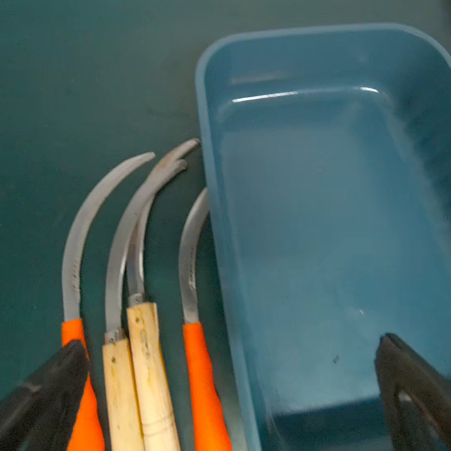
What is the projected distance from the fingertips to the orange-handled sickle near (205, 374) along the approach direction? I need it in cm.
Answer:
Around 7.8 cm
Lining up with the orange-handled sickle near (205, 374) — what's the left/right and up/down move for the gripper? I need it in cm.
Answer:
Left 1.4 cm, down 12.5 cm
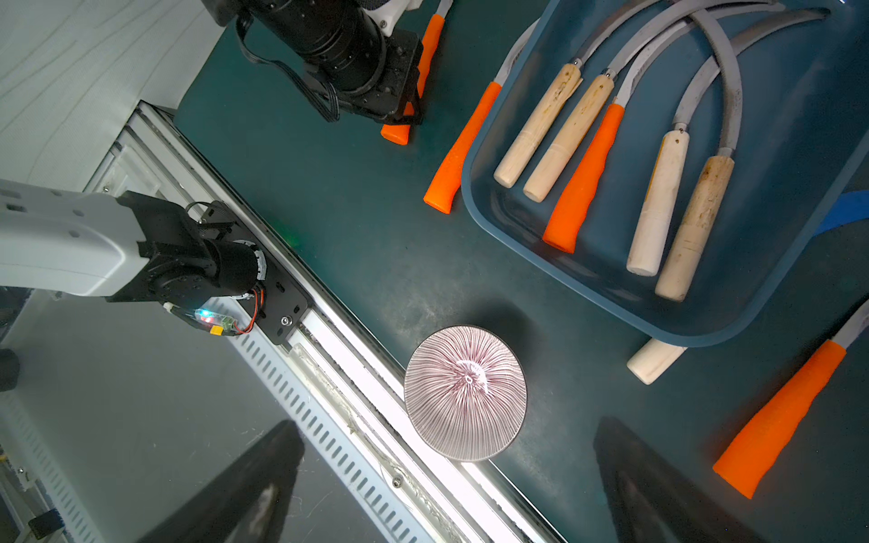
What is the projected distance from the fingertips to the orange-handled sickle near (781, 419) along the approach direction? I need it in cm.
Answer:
Around 12.0 cm
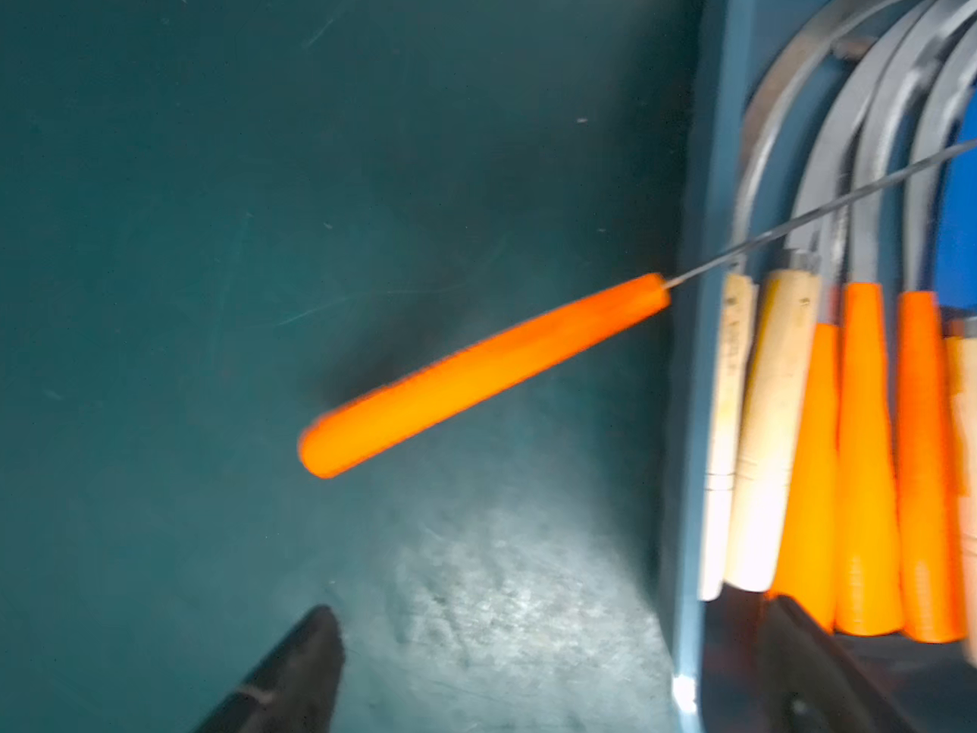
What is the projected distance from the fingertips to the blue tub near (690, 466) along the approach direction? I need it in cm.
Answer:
Around 6.6 cm
